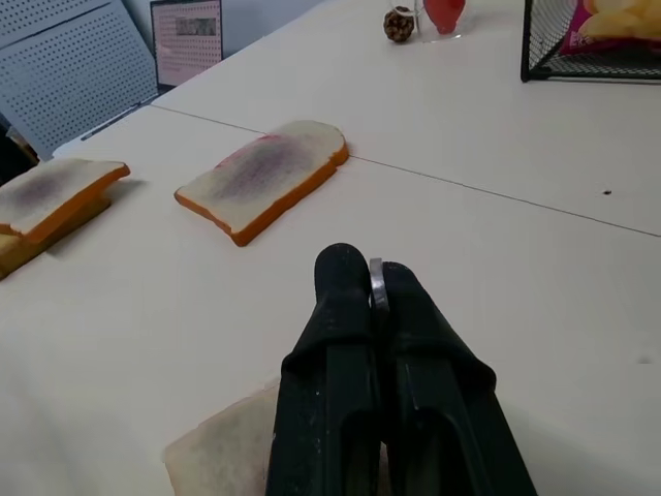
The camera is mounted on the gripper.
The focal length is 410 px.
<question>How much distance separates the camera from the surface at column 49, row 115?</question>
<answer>Roughly 1202 millimeters from the viewpoint.</answer>
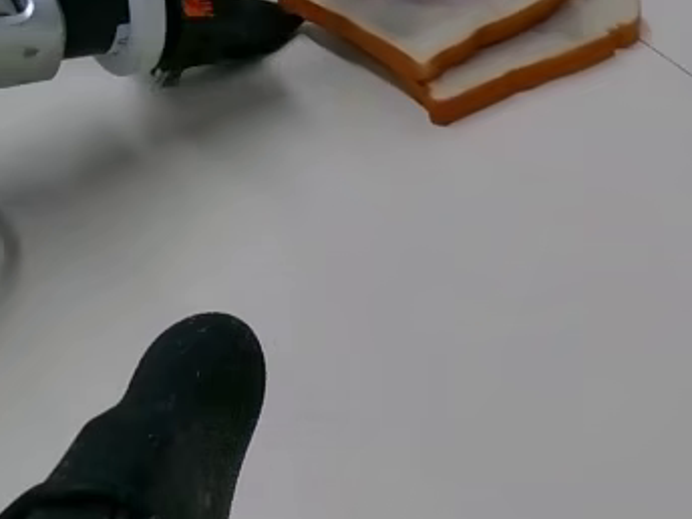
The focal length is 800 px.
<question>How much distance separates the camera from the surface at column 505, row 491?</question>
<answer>Roughly 202 millimeters from the viewpoint.</answer>
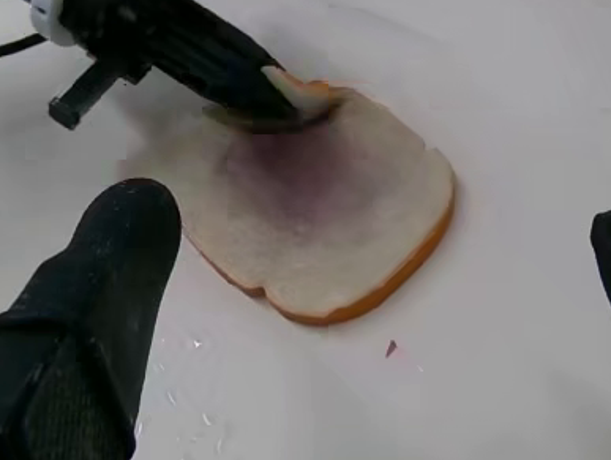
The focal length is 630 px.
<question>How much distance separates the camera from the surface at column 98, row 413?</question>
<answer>Roughly 72 millimeters from the viewpoint.</answer>
